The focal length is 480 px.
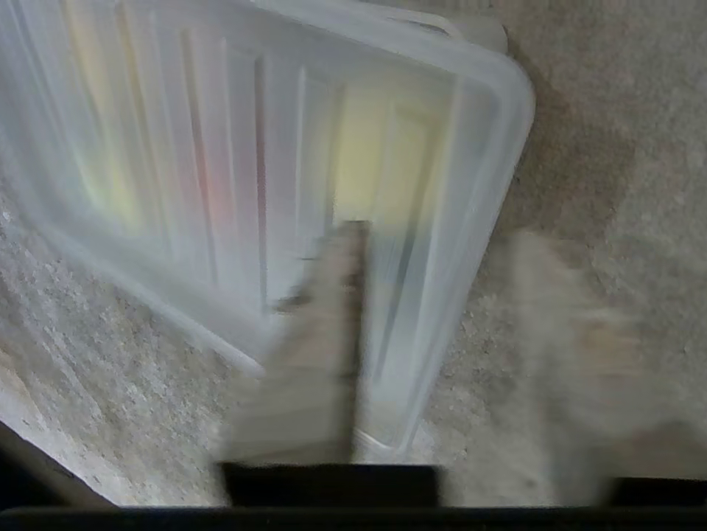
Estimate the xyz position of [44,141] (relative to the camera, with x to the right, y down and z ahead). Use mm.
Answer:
(-273, -110, 449)

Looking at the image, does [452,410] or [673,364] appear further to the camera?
[452,410]

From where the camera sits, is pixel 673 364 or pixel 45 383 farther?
pixel 45 383

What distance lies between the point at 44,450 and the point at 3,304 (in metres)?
0.45

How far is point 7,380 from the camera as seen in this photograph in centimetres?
90.6

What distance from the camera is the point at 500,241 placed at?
24.9cm

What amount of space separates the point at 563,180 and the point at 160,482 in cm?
73.3

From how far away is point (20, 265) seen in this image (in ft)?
2.03

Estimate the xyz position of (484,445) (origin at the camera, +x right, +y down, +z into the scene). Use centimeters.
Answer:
(9.4, 12.8, 33.1)

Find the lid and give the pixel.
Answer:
(234, 147)

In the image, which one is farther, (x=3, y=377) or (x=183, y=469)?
(x=3, y=377)

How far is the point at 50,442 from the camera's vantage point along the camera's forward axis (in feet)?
3.17

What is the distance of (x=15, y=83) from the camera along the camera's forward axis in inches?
17.02

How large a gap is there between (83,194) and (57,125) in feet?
0.20

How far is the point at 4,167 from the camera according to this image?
1.713ft

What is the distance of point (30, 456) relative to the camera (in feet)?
3.61

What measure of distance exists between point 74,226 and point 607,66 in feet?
1.60

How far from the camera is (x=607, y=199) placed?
21.7cm
